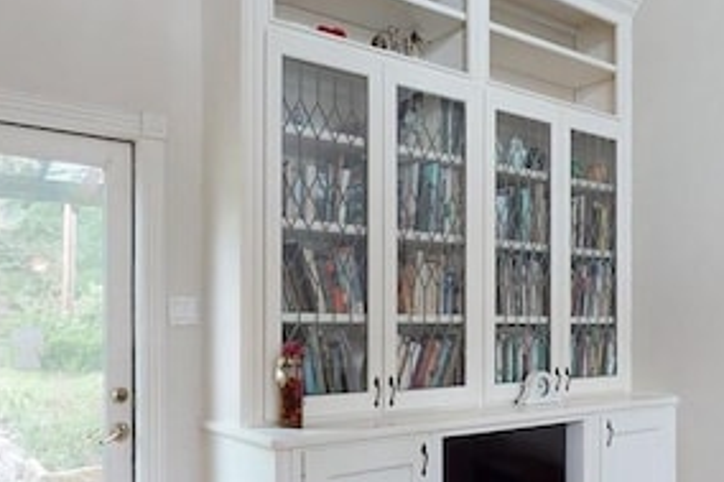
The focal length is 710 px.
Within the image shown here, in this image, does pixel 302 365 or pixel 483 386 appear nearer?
pixel 302 365

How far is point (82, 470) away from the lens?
2451 millimetres

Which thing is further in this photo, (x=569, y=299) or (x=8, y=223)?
(x=569, y=299)

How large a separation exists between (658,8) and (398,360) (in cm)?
232

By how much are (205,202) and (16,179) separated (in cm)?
64

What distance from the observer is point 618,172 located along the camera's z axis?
145 inches

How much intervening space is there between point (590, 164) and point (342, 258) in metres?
1.54

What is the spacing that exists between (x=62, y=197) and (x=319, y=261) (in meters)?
0.93

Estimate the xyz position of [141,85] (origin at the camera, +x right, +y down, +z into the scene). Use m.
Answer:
(-0.81, -0.55, 2.68)

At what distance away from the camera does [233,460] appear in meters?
2.44

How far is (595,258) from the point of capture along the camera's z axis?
355cm

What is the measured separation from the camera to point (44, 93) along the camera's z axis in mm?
2478

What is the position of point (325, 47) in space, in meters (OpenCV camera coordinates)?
(-0.13, -0.69, 2.70)

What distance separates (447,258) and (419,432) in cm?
80

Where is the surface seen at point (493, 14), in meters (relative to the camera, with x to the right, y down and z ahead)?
(0.65, -1.10, 3.66)

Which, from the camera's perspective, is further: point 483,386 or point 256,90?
point 483,386

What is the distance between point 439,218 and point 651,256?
1.33 metres

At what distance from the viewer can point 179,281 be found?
2660mm

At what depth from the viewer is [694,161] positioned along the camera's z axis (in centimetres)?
349

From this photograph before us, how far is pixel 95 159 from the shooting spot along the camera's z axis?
2.57 m

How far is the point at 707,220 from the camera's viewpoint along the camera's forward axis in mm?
3410
